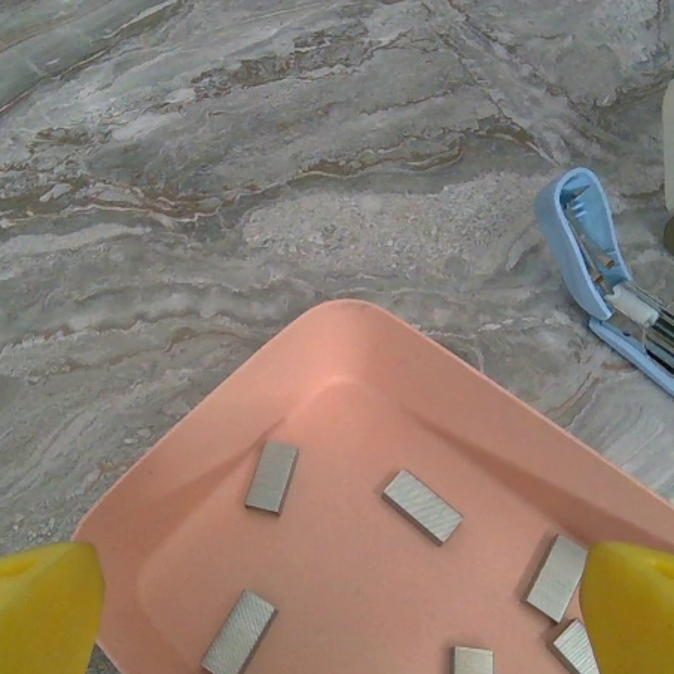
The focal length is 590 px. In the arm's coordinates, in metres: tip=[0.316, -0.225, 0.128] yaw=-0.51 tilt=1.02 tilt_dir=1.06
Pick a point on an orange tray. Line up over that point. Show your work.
Orange tray: at (377, 601)
Going straight down, the gripper lands at: (345, 655)
Gap right in the picture ≈ 0.010 m
Gap up in the picture ≈ 0.016 m
Picture right, in the arm's axes = (cos(yaw), sin(yaw)) = (cos(-0.51), sin(-0.51)) = (0.873, -0.488)
Picture up, in the arm's axes = (-sin(yaw), cos(yaw)) = (0.488, 0.873)
Move = gap right × picture right + gap up × picture up = 0.010 × (0.873, -0.488) + 0.016 × (0.488, 0.873) = (0.017, 0.009) m
New position = tip + move = (0.316, -0.225) + (0.017, 0.009) = (0.333, -0.216) m
Distance to move = √(0.017² + 0.009²) = 0.019 m
Lined up before moving (within 0.02 m)? 0.019 < 0.02, so yes
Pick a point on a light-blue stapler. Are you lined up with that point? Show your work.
Light-blue stapler: at (631, 322)
Going straight down, the gripper lands at: (345, 655)
Gap right in the picture ≈ 0.117 m
Gap up in the picture ≈ 0.119 m
Picture right, in the arm's axes = (cos(yaw), sin(yaw)) = (cos(-0.51), sin(-0.51)) = (0.873, -0.488)
Picture up, in the arm's axes = (-sin(yaw), cos(yaw)) = (0.488, 0.873)
Move = gap right × picture right + gap up × picture up = 0.117 × (0.873, -0.488) + 0.119 × (0.488, 0.873) = (0.160, 0.047) m
New position = tip + move = (0.316, -0.225) + (0.160, 0.047) = (0.476, -0.178) m
Distance to move = √(0.160² + 0.047²) = 0.167 m
Lined up (within 0.02 m)? 0.167 ≥ 0.02, so no
